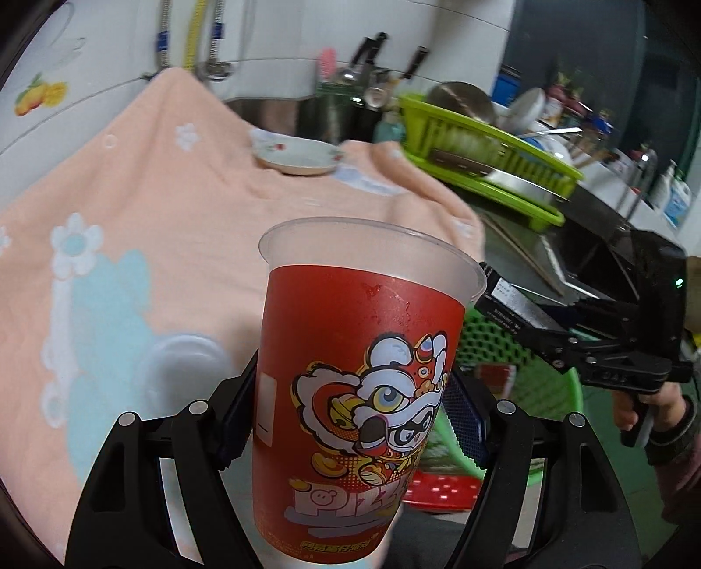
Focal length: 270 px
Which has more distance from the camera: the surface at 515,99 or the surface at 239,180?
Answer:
The surface at 515,99
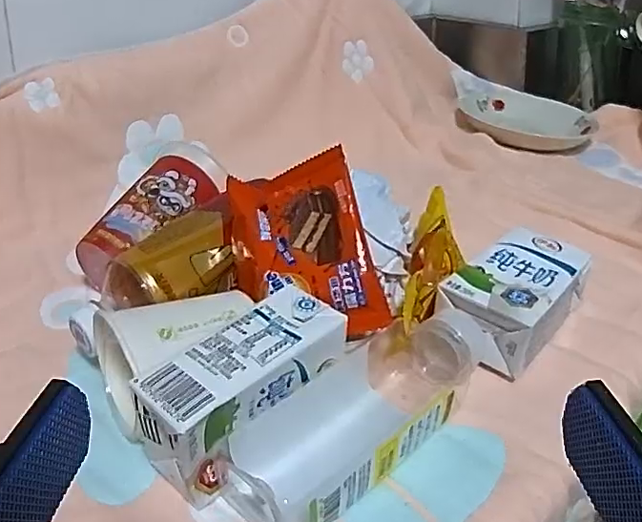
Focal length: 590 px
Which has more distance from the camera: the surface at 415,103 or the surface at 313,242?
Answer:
The surface at 415,103
